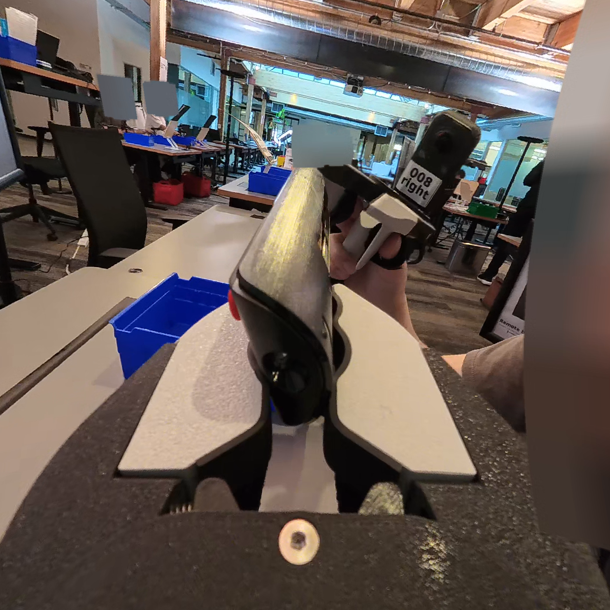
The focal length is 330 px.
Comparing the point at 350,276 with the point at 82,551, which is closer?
the point at 82,551

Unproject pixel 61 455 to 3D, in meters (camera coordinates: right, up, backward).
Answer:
(-0.047, -0.029, -0.064)

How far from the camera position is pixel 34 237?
2.668 meters

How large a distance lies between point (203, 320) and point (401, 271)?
0.264 m

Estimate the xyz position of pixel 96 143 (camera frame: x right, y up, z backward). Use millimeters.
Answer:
(-810, 628, -1297)

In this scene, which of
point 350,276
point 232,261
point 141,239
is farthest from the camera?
point 141,239

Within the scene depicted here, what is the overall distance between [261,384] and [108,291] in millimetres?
765

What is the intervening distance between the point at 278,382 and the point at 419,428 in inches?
1.30

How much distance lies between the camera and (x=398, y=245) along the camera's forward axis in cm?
28.5

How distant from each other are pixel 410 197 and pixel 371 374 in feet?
0.974

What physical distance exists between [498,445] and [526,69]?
686.4 cm

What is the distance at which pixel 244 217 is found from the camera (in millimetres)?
1766

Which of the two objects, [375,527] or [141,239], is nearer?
[375,527]

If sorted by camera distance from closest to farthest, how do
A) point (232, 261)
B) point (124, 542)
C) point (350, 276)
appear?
point (124, 542), point (350, 276), point (232, 261)

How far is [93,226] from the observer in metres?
1.210

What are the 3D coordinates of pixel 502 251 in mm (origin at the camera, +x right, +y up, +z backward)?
(2465, 663, -4142)

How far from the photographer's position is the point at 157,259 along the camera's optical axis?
1021mm

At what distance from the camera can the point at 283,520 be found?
5.1 centimetres

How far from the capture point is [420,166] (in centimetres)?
32.3

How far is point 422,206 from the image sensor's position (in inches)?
13.14

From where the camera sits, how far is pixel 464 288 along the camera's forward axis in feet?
12.361

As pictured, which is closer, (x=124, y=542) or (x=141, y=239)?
(x=124, y=542)

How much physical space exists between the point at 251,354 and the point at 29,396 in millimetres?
498
